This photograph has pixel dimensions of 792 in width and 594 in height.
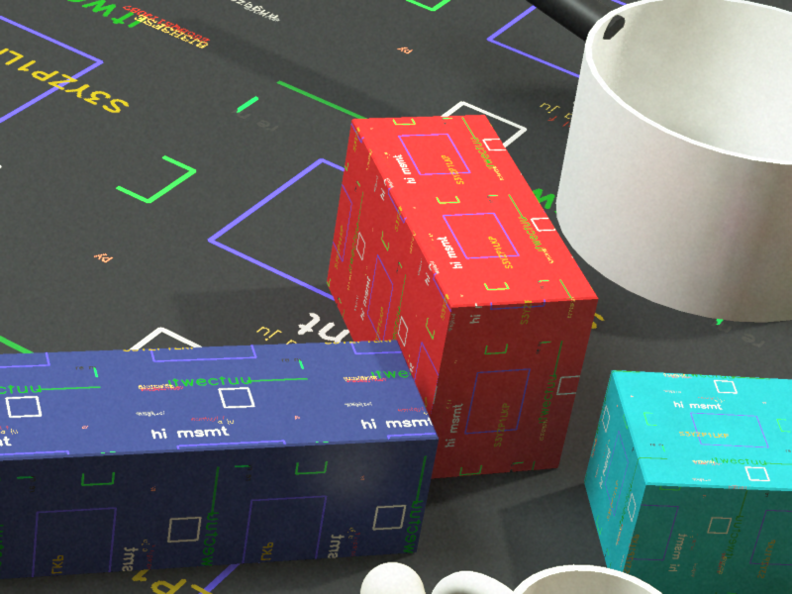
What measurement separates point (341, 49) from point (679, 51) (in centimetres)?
20.2

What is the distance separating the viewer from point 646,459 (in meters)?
0.938

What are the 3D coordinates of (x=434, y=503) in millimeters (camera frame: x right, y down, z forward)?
(17, 90, 996)

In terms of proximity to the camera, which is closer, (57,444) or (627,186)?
(57,444)

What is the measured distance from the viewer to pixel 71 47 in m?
1.278

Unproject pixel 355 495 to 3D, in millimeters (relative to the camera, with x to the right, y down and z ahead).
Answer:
(-16, 82, 939)

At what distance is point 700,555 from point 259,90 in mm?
436

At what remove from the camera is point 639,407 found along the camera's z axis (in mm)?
967

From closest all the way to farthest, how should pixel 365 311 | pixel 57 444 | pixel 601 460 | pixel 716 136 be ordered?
1. pixel 57 444
2. pixel 601 460
3. pixel 365 311
4. pixel 716 136

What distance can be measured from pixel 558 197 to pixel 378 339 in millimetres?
196

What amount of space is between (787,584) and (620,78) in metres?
0.360

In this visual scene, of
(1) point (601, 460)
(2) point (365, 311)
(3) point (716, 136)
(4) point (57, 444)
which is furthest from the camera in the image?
(3) point (716, 136)

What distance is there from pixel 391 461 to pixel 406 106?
386 mm

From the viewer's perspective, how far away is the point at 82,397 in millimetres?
919

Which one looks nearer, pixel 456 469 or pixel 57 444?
pixel 57 444

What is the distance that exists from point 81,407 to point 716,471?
0.260 meters

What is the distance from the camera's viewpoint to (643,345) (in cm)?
111.9

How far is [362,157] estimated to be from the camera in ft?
3.466

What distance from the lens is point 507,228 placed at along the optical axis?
1.009m

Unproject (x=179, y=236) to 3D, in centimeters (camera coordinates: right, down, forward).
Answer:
(-10.8, -3.0, 113.8)

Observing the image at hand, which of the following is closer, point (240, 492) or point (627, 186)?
point (240, 492)

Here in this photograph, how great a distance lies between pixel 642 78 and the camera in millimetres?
1242

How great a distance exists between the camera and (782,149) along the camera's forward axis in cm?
126.3
